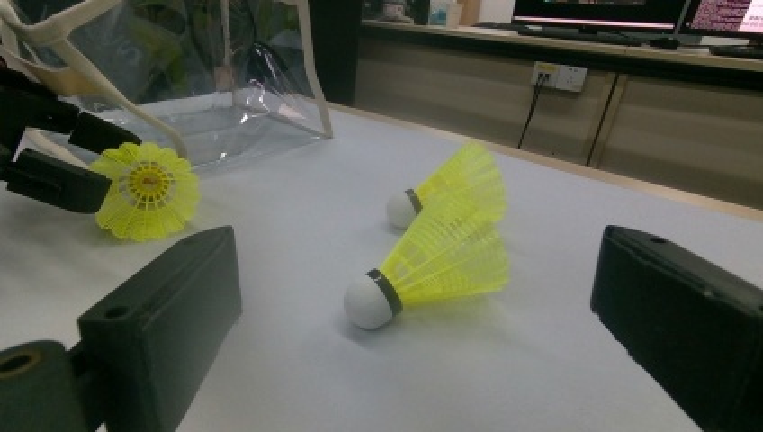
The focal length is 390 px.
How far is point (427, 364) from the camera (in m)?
0.183
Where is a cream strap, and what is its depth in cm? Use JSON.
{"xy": [45, 33], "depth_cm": 21.7}
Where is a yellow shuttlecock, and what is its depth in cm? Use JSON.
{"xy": [146, 211], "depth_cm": 25.6}
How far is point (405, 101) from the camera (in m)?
1.716
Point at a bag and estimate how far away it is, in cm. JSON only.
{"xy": [191, 69], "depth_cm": 33.5}
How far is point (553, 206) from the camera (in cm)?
34.4
